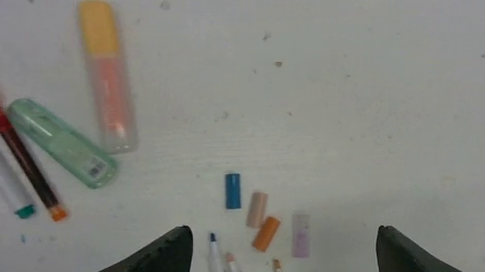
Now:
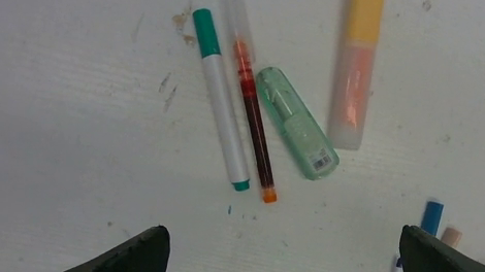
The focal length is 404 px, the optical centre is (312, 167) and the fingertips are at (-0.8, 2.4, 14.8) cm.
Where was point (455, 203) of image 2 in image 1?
[254, 169]
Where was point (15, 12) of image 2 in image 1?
out of view
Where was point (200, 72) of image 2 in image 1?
out of view
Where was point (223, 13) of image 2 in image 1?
out of view
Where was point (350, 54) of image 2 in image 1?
[93, 67]
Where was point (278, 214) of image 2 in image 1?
[75, 228]
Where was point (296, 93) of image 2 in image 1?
[55, 115]
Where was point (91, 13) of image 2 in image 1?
out of view
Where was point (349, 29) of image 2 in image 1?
[86, 46]
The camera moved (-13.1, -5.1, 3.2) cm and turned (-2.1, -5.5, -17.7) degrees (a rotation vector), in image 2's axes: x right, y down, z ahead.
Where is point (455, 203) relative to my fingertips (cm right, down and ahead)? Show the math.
Same point in image 1: (254, 169)
Lens distortion: small
Without the rotation = (254, 169) rotated by (2.1, 5.5, 17.7) degrees = (297, 143)
Disparity in x = 297 - 455 = -158 px
Pixels from centre = 297 - 312 = -15 px
Depth = (focal length · move right - pixels from centre · move ahead) / disparity = (404 · (-13.1) - (-15) · 3.2) / (-158) = (-5292.4 - (-48)) / (-158) = -5244.4 / (-158) = 33.2 cm
Right of the camera ≈ 11.9 cm
Down from the camera ≈ 2.9 cm
Offset = (right, down, depth) - fingertips = (11.9, 2.9, 33.2) - (-0.8, 2.4, 14.8) = (12.7, 0.5, 18.4) cm
Would the fingertips close on that exact spot? no
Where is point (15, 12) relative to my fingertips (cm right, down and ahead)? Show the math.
Same point in image 1: out of view, so can't triangulate
Depth by eye ≈ 23.9 cm
Right of the camera ≈ -17.8 cm
Down from the camera ≈ -9.3 cm
Offset = (right, down, depth) - fingertips = (-17.8, -9.3, 23.9) - (-0.8, 2.4, 14.8) = (-17.0, -11.7, 9.1) cm
Would the fingertips close on that exact spot? no
